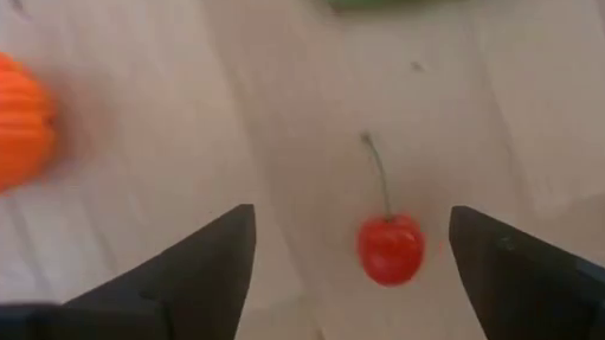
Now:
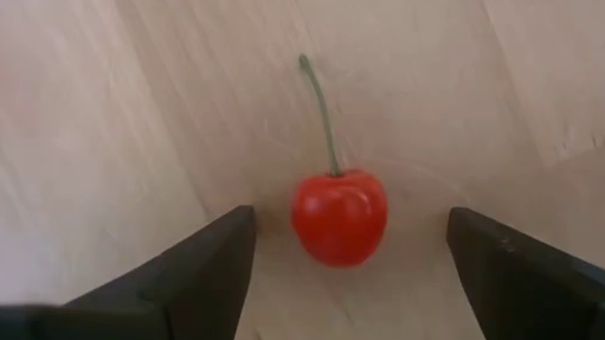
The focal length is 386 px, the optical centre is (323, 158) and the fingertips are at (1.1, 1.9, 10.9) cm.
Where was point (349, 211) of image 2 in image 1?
[399, 247]
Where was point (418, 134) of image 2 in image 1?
[445, 188]
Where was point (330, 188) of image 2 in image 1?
[385, 230]
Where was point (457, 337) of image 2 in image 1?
[470, 338]
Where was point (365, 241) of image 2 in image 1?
[409, 268]
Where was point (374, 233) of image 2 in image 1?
[416, 263]
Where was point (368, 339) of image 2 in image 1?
[403, 338]
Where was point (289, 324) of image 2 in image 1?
[344, 323]
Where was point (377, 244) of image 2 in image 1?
[416, 270]
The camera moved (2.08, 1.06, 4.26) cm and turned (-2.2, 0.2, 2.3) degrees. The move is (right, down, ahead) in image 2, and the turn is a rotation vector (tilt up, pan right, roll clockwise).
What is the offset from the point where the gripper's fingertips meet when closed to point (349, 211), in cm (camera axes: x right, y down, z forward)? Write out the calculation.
Same point in image 1: (399, 247)
Lens distortion: small
Without the rotation = (399, 247) rotated by (2.2, -0.2, -2.3) degrees = (400, 228)
Parallax in x = 400 − 349 = 51 px
Pixels from centre = 400 − 323 = 77 px
Depth = (focal length × move right − pixels from centre × move ahead) / parallax = (386 × 2.08 − 77 × 4.26) / 51 = (802.88 − 328.02) / 51 = 474.86 / 51 = 9.3 cm
Right of the camera = (x − centre x) × depth / focal length = (349 − 323) × 9.3 / 386 = 0.6 cm
Down from the camera = (y − centre y) × depth / focal length = (211 − 158) × 9.3 / 386 = 1.3 cm
From the fingertips = (right, down, depth) − fingertips = (0.6, 1.3, 9.3) − (1.1, 1.9, 10.9) = (-0.5, -0.6, -1.6) cm
Would the fingertips close on that exact spot? maybe
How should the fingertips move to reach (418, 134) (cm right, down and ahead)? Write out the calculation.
Same point in image 1: (445, 188)
Lens distortion: small
Without the rotation = (445, 188) rotated by (2.2, -0.2, -2.3) degrees = (444, 168)
Parallax in y = 168 − 134 = 34 px
Pixels from centre = 168 − 158 = 10 px
Depth = (focal length × move down − pixels from centre × move ahead) / parallax = (386 × 1.06 − 10 × 4.26) / 34 = (409.16 − 42.6) / 34 = 366.56 / 34 = 10.8 cm
Right of the camera = (x − centre x) × depth / focal length = (418 − 323) × 10.8 / 386 = 2.7 cm
Down from the camera = (y − centre y) × depth / focal length = (134 − 158) × 10.8 / 386 = -0.7 cm
From the fingertips = (right, down, depth) − fingertips = (2.7, -0.7, 10.8) − (1.1, 1.9, 10.9) = (1.6, -2.6, -0.1) cm
Would the fingertips close on that exact spot? no
